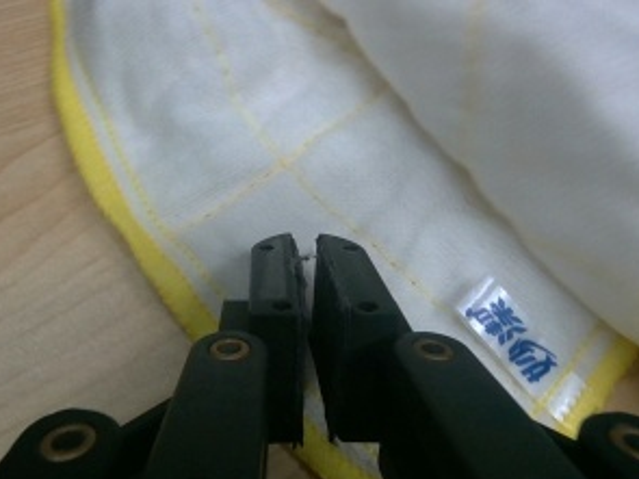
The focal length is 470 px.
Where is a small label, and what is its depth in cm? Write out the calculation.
Location: (494, 317)
Edges: (473, 293), (551, 380)
Apparent size = sqrt((551 - 473)^2 + (380 - 293)^2) = 117 px
Actual size ≈ 2.4 cm
Depth = focal length * actual size / apparent size = 470 * 2.4 / 117 = 9.6 cm
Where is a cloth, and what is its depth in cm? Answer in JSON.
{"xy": [248, 137], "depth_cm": 11.9}
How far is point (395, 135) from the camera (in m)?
0.130
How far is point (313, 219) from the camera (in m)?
0.111
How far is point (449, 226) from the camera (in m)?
0.116
